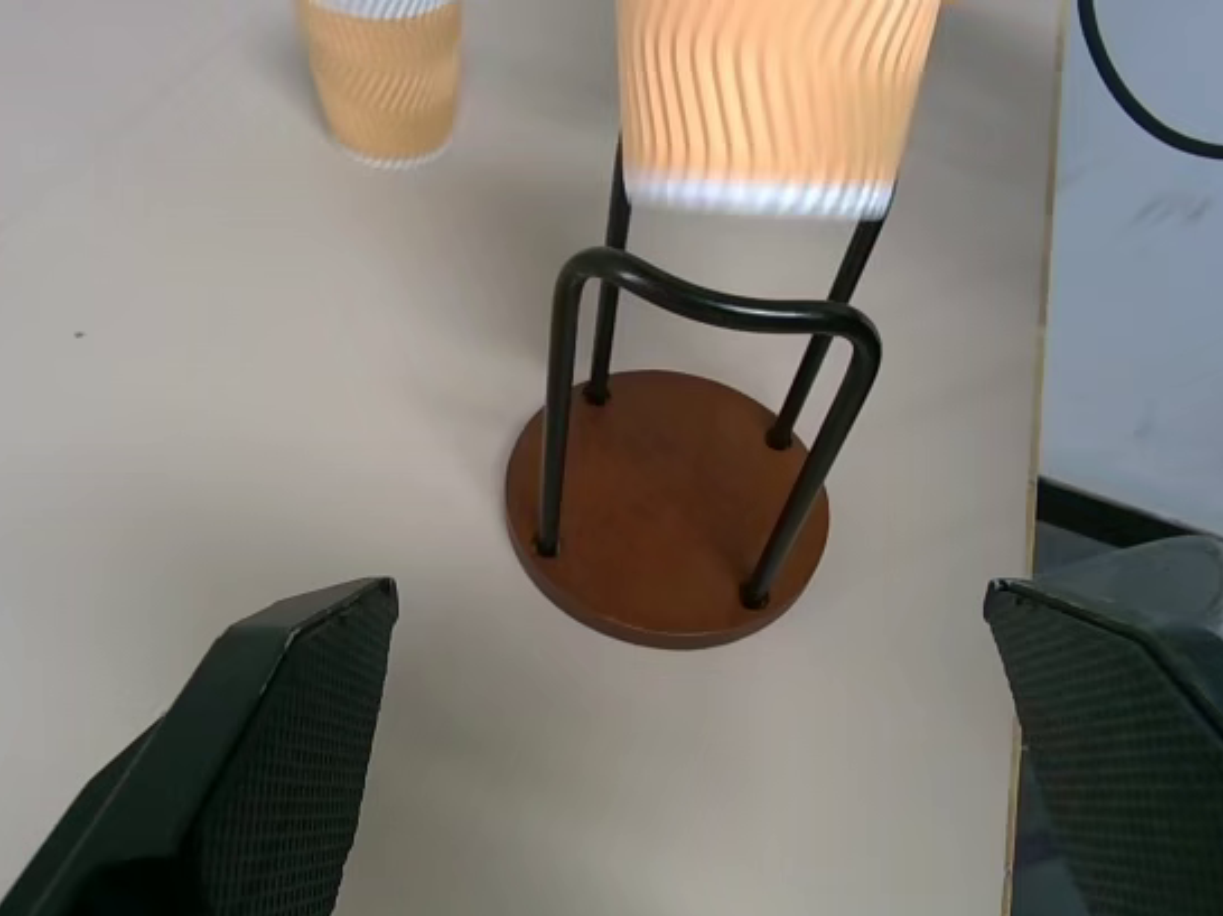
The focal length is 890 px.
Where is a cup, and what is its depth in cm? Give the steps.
Pixel: (762, 106)
Opposite edges: (623, 109), (912, 109)
Apparent size = 912 - 623 = 289 px
Real size ~ 5.4 cm
Distance = focal length * real size / apparent size = 890 * 5.4 / 289 = 16.6 cm
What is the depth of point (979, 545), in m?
0.292
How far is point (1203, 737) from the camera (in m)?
0.067
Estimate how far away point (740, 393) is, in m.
0.309
